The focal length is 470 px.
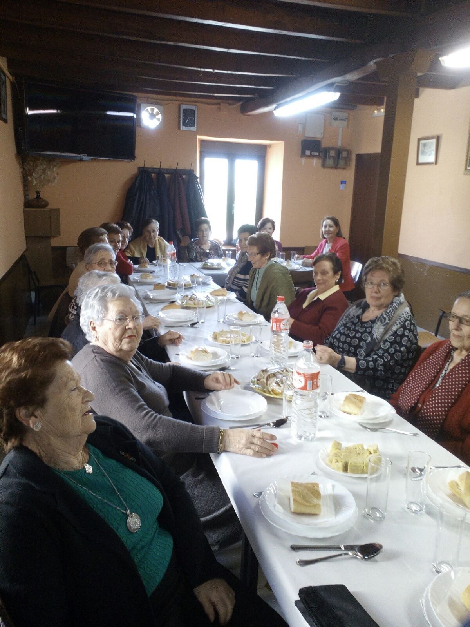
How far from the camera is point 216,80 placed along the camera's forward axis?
5.64 meters

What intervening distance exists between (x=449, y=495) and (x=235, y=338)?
1.37 m

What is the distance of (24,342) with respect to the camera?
1203 millimetres

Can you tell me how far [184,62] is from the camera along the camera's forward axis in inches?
190

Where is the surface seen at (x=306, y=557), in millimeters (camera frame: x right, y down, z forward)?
(166, 562, 1085)

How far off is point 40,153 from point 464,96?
5.02 m

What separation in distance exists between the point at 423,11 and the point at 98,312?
3.25m

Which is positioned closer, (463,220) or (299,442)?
(299,442)

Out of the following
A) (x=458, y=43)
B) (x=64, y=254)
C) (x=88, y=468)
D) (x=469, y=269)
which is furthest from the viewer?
(x=64, y=254)

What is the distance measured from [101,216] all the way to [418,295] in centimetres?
465

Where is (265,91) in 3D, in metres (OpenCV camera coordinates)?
(0.40, -2.92, 6.18)

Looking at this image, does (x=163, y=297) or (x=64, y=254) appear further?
(x=64, y=254)

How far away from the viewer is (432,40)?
10.9 feet

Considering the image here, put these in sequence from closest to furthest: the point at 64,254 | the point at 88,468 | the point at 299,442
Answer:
the point at 88,468 → the point at 299,442 → the point at 64,254

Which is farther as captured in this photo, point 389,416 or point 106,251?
point 106,251

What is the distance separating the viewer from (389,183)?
4004 mm

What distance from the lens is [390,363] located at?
94.3 inches

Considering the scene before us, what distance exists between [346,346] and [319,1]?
2283 millimetres

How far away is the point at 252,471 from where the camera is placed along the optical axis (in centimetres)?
143

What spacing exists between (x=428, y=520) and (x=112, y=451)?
34.7 inches

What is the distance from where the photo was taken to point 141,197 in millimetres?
6887

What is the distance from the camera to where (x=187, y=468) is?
1.88m

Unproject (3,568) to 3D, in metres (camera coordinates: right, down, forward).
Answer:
(-0.47, 0.51, 0.95)
